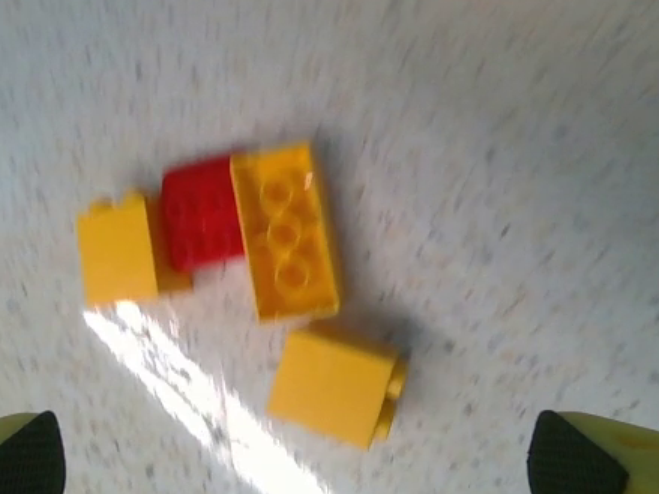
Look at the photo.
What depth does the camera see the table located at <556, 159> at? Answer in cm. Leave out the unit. 22.2
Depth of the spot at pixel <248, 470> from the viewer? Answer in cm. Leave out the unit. 24.2
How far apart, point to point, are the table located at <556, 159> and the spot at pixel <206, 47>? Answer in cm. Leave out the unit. 15.0
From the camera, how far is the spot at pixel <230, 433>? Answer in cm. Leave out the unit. 24.4
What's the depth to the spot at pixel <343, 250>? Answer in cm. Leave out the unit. 23.7
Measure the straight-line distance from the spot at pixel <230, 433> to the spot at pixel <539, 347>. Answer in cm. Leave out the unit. 12.6
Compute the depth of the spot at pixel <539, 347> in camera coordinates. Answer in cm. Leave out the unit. 22.2
